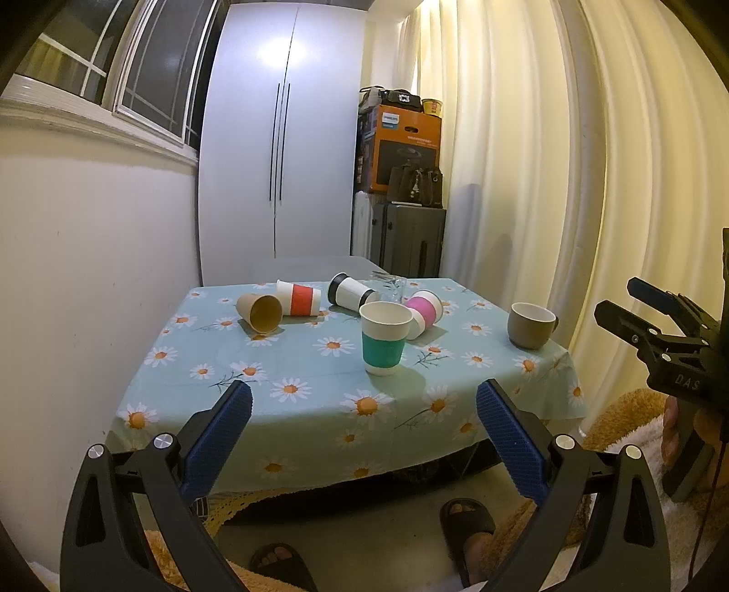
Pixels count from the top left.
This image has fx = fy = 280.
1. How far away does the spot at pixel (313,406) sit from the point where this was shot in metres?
0.33 meters
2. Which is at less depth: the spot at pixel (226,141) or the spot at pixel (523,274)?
the spot at pixel (523,274)
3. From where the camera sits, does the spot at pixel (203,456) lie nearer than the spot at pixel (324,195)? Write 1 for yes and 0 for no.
1
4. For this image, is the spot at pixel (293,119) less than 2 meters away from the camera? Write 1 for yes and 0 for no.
1
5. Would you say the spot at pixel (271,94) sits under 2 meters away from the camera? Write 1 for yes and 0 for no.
1
